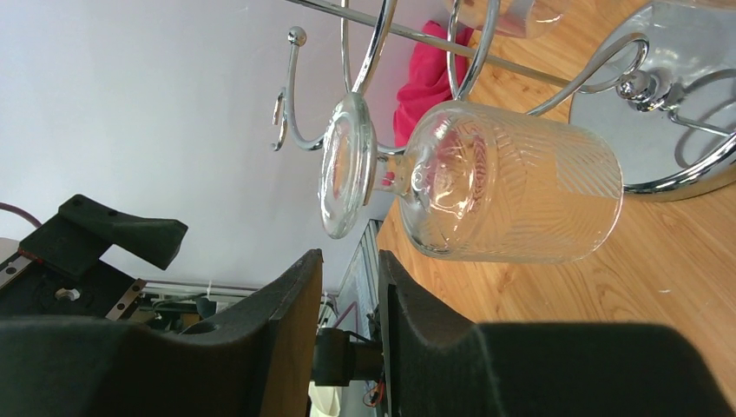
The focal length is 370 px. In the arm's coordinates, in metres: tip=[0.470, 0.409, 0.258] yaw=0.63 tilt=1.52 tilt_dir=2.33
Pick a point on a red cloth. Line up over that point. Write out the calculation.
Red cloth: at (425, 91)
Going straight down, the gripper lands at: (708, 317)
Gap right in the image: about -0.179 m
Gap up in the image: about 0.368 m
Image right, in the arm's axes = (cos(yaw), sin(yaw)) = (cos(0.63), sin(0.63)) = (0.808, 0.589)
Image up, in the arm's axes = (-sin(yaw), cos(yaw)) = (-0.589, 0.808)
Move = gap right * image right + gap up * image up = -0.179 * (0.808, 0.589) + 0.368 * (-0.589, 0.808) = (-0.361, 0.192) m
Target = tip + move = (0.470, 0.409) + (-0.361, 0.192) = (0.109, 0.601) m
Length of the move = sqrt((-0.361)^2 + 0.192^2) = 0.409 m
Lined up before moving (within 0.02 m)? 0.409 >= 0.02, so no
